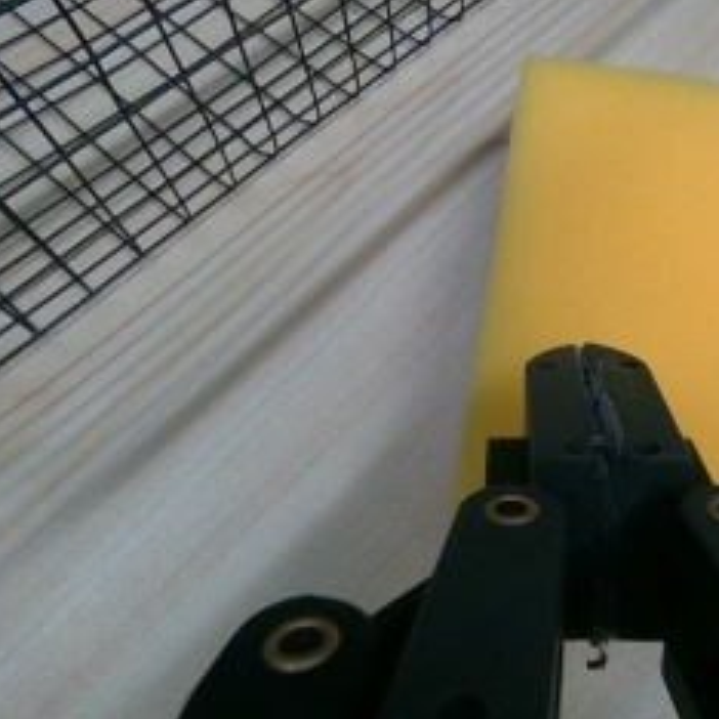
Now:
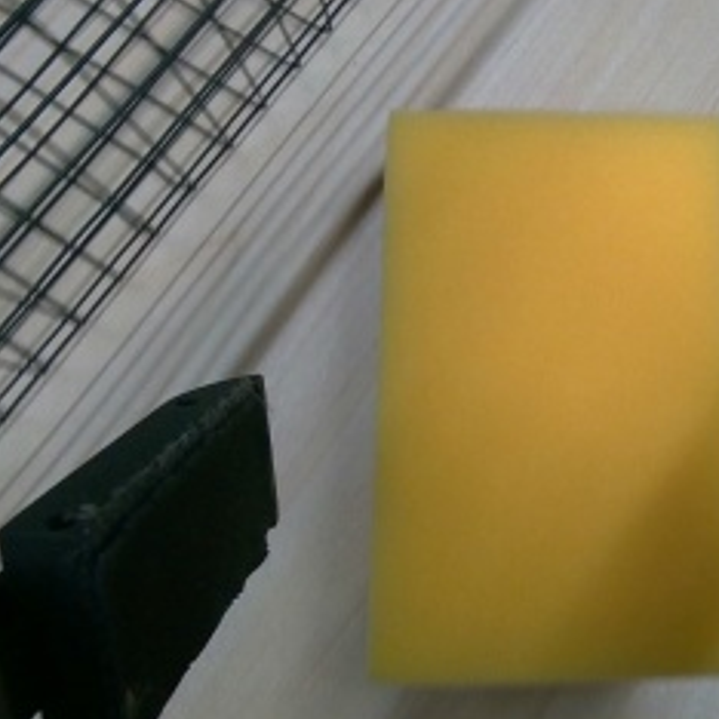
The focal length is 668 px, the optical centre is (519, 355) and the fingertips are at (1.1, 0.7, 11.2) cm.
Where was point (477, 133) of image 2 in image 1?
[604, 80]
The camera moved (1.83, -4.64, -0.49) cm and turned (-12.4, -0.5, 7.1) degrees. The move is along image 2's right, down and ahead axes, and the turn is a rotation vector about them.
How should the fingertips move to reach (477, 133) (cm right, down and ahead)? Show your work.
Same point in image 1: (604, 80)
Lens distortion: small
With the camera's turn undone = (604, 80) rotated by (12.4, 0.5, -7.1) degrees = (572, -119)
Shift in y = -119 - 133 = -252 px
Pixels from centre = -119 - 355 = -474 px
Depth = (focal length * move down - pixels from centre * move ahead) / shift = (668 * (-4.64) - (-474) * (-0.49)) / (-252) = (-3099.52 - 232.26) / (-252) = -3331.78 / (-252) = 13.2 cm
Right of the camera = (x - centre x) * depth / focal length = (477 - 519) * 13.2 / 668 = -0.8 cm
Down from the camera = (y - centre y) * depth / focal length = (133 - 355) * 13.2 / 668 = -4.4 cm
From the fingertips = (right, down, depth) - fingertips = (-0.8, -4.4, 13.2) - (1.1, 0.7, 11.2) = (-1.9, -5.1, 2.0) cm
Between the fingers? no
